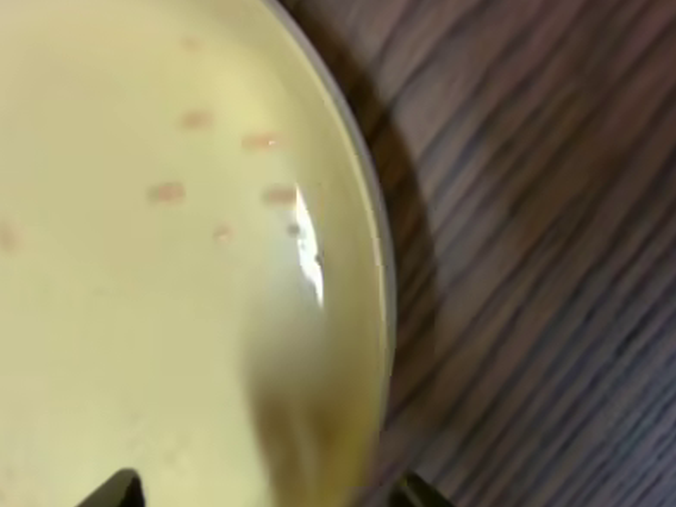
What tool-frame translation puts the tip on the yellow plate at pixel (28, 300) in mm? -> left: 66 millimetres, up: 5 millimetres, forward: 70 millimetres
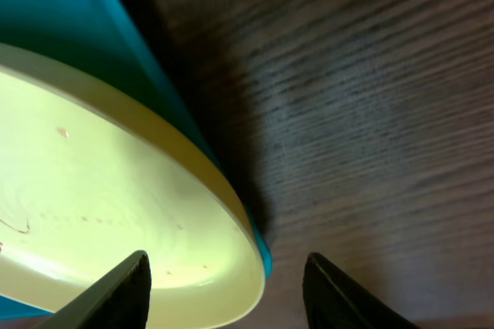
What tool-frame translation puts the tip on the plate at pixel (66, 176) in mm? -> left: 67 millimetres, up: 9 millimetres, forward: 42 millimetres
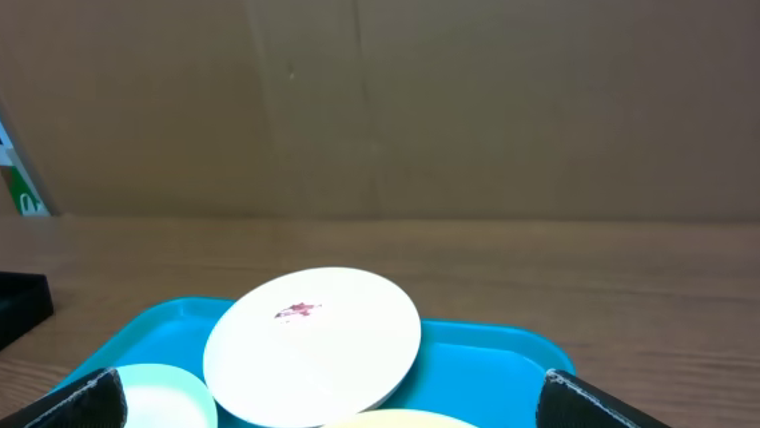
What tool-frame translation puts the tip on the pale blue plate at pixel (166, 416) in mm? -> left: 130 millimetres, down: 203 millimetres, forward: 179 millimetres
